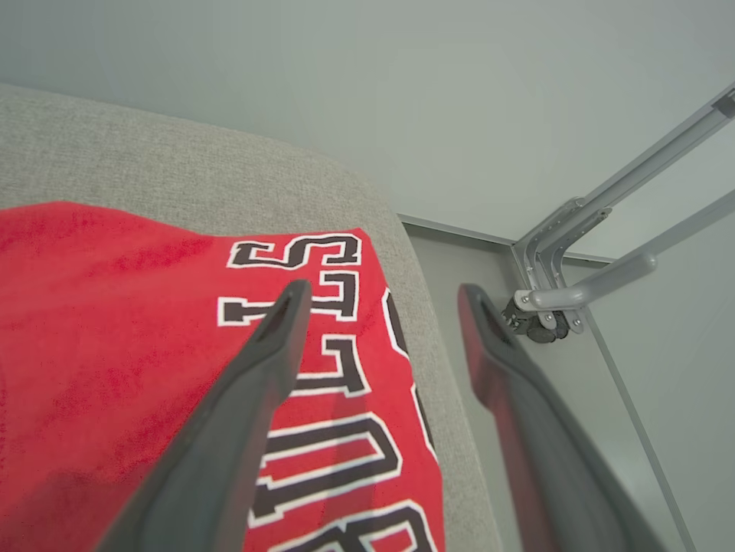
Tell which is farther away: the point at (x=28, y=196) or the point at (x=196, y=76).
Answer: The point at (x=196, y=76).
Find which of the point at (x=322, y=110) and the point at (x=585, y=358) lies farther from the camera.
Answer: The point at (x=585, y=358).
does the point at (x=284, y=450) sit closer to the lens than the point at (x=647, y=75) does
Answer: Yes.
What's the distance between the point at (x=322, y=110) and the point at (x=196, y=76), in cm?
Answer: ~14.9 cm.
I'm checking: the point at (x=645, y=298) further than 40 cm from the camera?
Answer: Yes.
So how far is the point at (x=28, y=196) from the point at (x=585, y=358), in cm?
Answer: ~89.5 cm.
